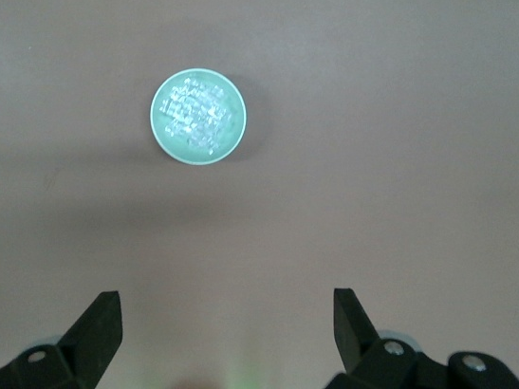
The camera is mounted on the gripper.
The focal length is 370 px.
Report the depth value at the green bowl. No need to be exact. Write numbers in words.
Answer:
fifty-four centimetres
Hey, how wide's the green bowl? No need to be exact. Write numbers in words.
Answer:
fourteen centimetres
